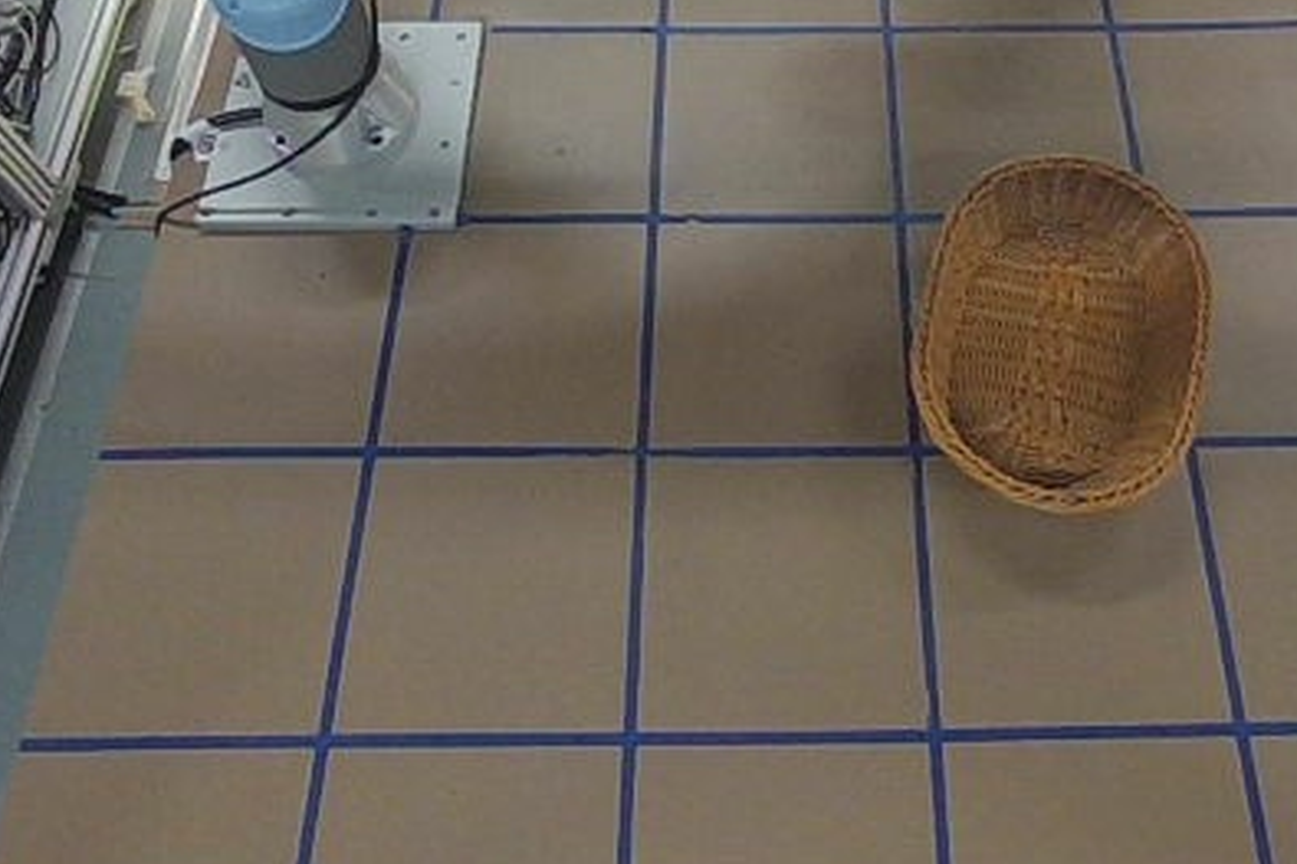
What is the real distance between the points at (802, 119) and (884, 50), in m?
0.126
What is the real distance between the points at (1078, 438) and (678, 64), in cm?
56.1
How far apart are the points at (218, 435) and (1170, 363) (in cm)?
83.5
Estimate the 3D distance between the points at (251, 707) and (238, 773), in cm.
4.9
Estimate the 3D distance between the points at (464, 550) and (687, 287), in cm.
31.0
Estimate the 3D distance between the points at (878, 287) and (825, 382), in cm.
11.1
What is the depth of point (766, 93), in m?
1.257
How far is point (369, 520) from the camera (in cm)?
103.2
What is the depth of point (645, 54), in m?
1.280
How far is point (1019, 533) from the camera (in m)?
1.026
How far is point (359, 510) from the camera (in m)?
1.035
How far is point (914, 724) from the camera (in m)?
0.951
